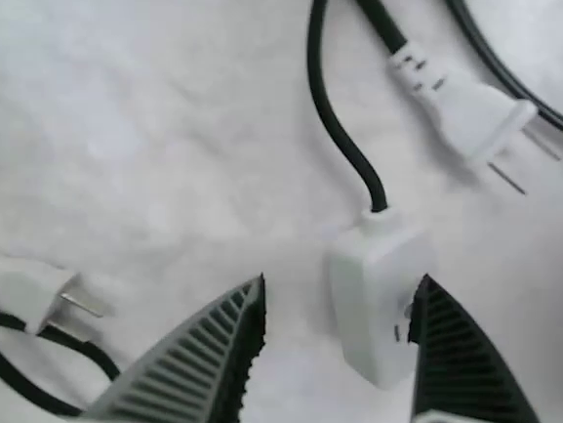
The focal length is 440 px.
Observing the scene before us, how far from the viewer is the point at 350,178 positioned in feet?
0.462

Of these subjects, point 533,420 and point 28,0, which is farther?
point 28,0

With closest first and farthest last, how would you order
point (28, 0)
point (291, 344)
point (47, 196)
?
point (28, 0)
point (47, 196)
point (291, 344)

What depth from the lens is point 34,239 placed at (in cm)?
15.3

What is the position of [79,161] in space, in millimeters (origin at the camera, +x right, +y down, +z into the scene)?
(-64, -16, 141)

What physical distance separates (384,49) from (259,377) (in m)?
0.127

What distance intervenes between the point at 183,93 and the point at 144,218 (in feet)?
0.145

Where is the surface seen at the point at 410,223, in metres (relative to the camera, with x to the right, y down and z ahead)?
(0.043, 0.004, 0.146)

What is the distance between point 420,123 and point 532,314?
85mm

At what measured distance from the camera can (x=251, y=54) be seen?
0.127 meters

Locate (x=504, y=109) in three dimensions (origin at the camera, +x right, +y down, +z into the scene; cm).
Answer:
(6.3, -2.9, 12.4)

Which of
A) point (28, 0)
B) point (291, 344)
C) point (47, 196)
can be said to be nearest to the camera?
point (28, 0)

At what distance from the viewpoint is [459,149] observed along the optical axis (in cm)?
12.8

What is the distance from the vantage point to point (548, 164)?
0.448 feet

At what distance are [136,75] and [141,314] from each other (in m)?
0.085

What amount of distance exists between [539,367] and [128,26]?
0.610 ft

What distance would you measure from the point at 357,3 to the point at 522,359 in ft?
0.465

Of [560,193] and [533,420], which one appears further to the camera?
[560,193]

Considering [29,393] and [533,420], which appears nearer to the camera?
[533,420]

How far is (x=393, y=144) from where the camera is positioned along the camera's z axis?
136 mm

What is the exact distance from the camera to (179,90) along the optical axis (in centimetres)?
13.1

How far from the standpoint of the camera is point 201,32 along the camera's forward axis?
0.409 ft

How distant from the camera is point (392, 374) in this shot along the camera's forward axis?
5.81 inches
